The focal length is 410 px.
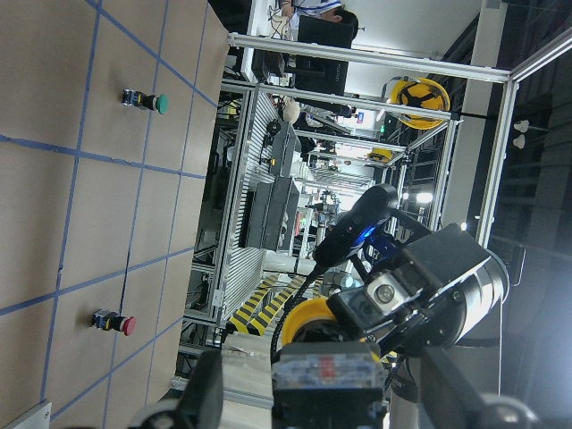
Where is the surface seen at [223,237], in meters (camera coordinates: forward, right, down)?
(1.959, -0.305, 0.100)

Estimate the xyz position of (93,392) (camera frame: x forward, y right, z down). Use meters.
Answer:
(0.891, -0.420, 0.381)

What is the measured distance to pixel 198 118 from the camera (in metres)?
1.237

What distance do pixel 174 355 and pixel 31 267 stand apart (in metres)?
0.874

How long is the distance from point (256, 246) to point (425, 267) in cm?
197.8

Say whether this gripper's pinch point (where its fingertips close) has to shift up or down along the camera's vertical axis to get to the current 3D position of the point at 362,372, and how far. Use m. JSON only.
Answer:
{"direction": "down", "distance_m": 0.025}

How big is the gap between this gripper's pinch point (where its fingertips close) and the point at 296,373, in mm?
62

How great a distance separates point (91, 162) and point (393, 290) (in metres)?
0.655

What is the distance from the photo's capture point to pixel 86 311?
804 millimetres

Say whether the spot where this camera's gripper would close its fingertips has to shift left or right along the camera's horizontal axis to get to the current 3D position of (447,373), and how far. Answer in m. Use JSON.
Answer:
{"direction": "right", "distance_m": 0.040}

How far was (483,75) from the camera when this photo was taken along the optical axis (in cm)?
127.8

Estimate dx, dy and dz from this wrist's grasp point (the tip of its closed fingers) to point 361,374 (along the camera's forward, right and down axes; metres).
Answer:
(0.059, 0.026, 0.026)

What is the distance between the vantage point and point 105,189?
80.0cm

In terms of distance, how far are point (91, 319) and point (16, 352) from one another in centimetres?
20.4

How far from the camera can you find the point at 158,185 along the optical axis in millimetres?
1038

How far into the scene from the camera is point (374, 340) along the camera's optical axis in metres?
0.266

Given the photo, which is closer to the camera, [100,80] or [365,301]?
[365,301]

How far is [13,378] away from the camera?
0.633 metres

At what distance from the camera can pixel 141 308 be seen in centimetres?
106.6

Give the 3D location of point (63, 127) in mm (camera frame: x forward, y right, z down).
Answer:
(647, -351, -139)

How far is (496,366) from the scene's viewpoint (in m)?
0.384

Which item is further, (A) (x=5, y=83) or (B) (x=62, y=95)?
(B) (x=62, y=95)

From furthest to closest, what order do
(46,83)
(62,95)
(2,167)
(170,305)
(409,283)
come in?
(170,305) > (62,95) > (46,83) > (2,167) > (409,283)

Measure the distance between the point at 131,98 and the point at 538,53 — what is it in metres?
1.069

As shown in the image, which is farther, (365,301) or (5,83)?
(5,83)

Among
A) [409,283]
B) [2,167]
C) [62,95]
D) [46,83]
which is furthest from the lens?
[62,95]

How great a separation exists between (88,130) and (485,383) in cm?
68.9
